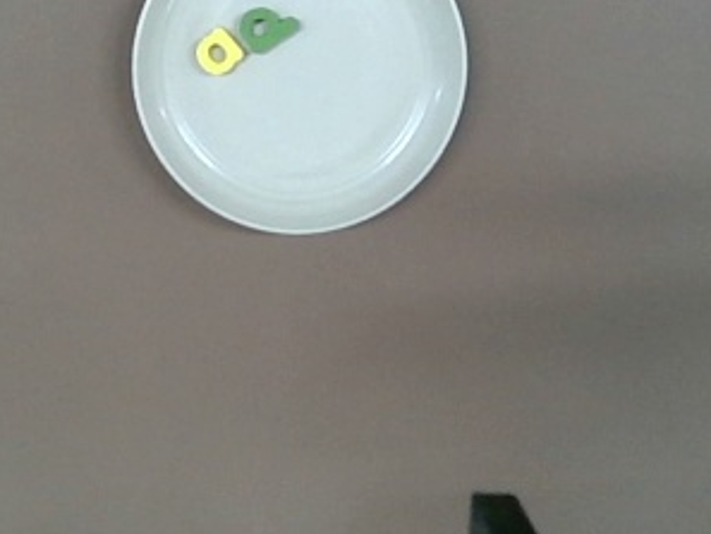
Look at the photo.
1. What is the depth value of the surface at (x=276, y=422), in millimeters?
634 mm
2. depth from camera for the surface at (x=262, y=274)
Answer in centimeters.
60.1 cm
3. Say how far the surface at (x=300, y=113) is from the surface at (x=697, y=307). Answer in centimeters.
29.6 cm
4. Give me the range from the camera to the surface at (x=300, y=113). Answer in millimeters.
569 mm
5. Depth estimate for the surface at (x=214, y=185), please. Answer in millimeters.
568 mm
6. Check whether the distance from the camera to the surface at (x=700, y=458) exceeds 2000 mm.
nope
